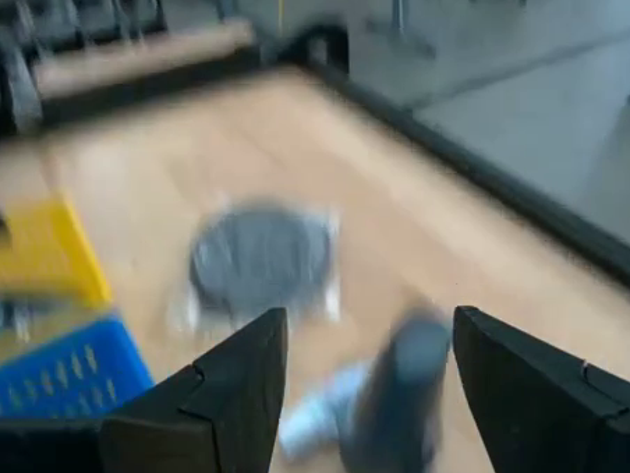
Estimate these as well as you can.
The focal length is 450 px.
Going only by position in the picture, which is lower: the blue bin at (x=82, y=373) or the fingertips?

the blue bin at (x=82, y=373)

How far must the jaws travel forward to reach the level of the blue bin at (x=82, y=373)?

86 millimeters

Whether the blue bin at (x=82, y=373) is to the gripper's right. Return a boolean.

false

